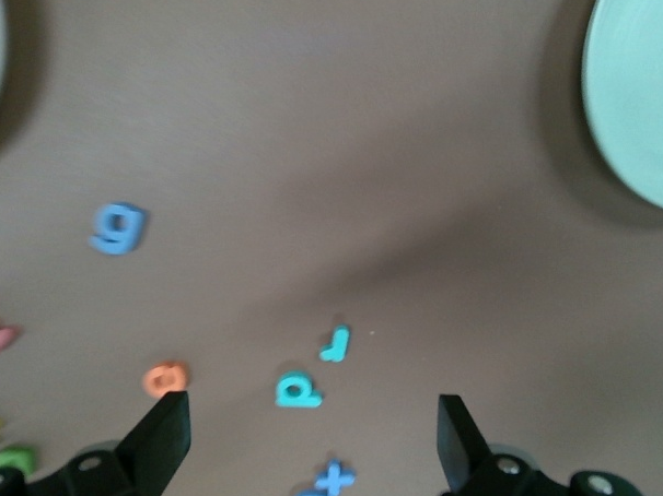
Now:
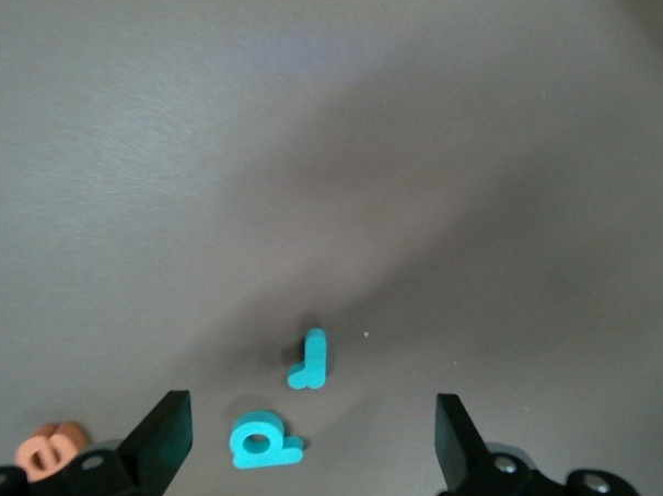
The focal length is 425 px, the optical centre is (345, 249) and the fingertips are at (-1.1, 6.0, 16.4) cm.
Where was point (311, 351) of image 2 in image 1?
[337, 338]
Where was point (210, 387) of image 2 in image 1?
[266, 348]
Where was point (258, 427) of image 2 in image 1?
[296, 381]
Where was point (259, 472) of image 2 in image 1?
[290, 410]
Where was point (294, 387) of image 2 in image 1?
[323, 359]
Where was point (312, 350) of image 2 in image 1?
[338, 338]
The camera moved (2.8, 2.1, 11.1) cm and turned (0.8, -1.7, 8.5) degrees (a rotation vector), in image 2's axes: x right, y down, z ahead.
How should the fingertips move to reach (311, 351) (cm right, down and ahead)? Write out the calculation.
Match in image 1: (337, 338)
Lens distortion: small
With the camera's turn undone = (337, 338) rotated by (-0.8, 1.7, -8.5) degrees = (363, 343)
Parallax in x = 363 − 311 = 52 px
Pixels from centre = 363 − 345 = 18 px
Depth = (focal length × move right − pixels from centre × move ahead) ÷ parallax = (425 × 2.8 − 18 × 11.1) ÷ 52 = (1190 − 199.8) ÷ 52 = 990.2 ÷ 52 = 19.0 cm
Right of the camera = (x − centre x) × depth ÷ focal length = (311 − 345) × 19.0 ÷ 425 = -1.5 cm
Down from the camera = (y − centre y) × depth ÷ focal length = (351 − 249) × 19.0 ÷ 425 = 4.6 cm
From the fingertips = (right, down, depth) − fingertips = (-1.5, 4.6, 19.0) − (-1.1, 6.0, 16.4) = (-0.4, -1.4, 2.6) cm
Between the fingers? no
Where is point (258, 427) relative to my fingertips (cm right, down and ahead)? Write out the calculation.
Match in image 1: (296, 381)
Lens distortion: small
With the camera's turn undone = (296, 381) rotated by (-0.8, 1.7, -8.5) degrees = (329, 392)
Parallax in x = 329 − 258 = 71 px
Pixels from centre = 329 − 345 = -16 px
Depth = (focal length × move right − pixels from centre × move ahead) ÷ parallax = (425 × 2.8 − (-16) × 11.1) ÷ 71 = (1190 − (-177.6)) ÷ 71 = 1367.6 ÷ 71 = 19.3 cm
Right of the camera = (x − centre x) × depth ÷ focal length = (258 − 345) × 19.3 ÷ 425 = -4.0 cm
Down from the camera = (y − centre y) × depth ÷ focal length = (427 − 249) × 19.3 ÷ 425 = 8.1 cm
From the fingertips = (right, down, depth) − fingertips = (-4.0, 8.1, 19.3) − (-1.1, 6.0, 16.4) = (-2.9, 2.1, 2.9) cm
Between the fingers? no
